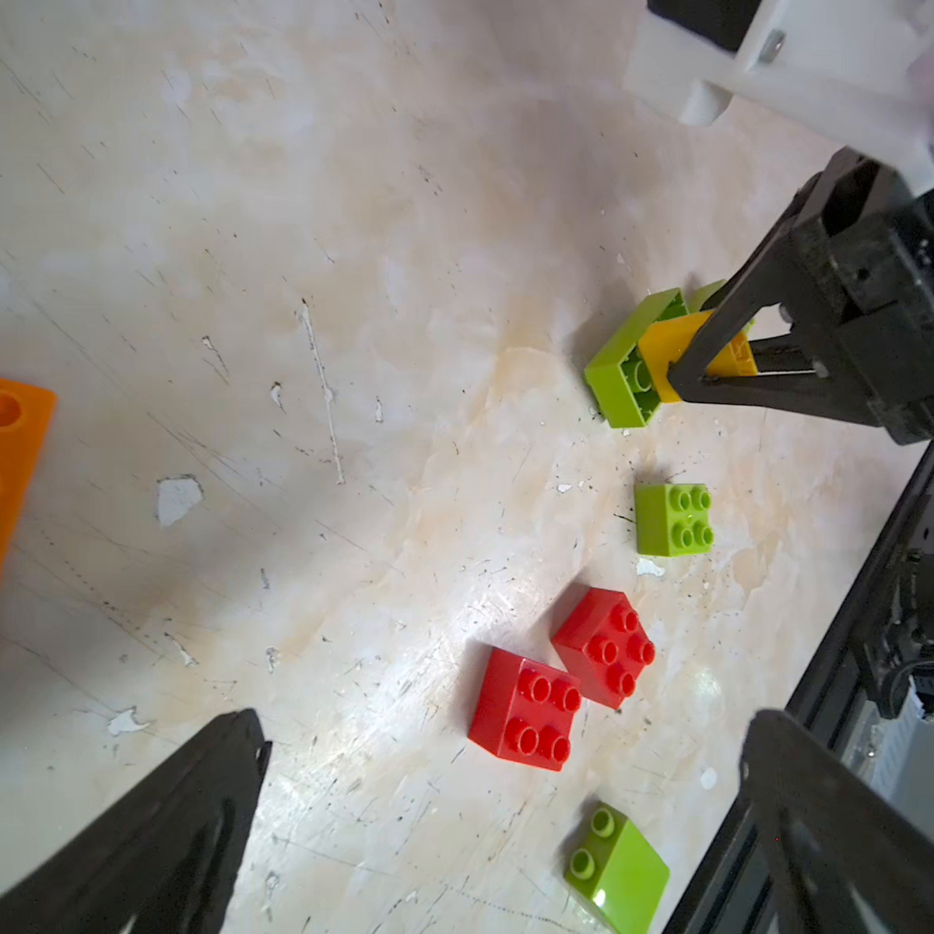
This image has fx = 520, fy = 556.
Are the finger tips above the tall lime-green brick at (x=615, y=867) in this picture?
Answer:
Yes.
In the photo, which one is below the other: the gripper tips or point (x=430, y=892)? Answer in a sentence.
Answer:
In the photo, point (x=430, y=892) is below the gripper tips.
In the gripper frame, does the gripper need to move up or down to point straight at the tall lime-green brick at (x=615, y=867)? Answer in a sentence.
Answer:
It's down in the gripper's frame.
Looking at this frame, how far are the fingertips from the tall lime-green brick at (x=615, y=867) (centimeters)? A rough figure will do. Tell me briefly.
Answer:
16 centimeters.
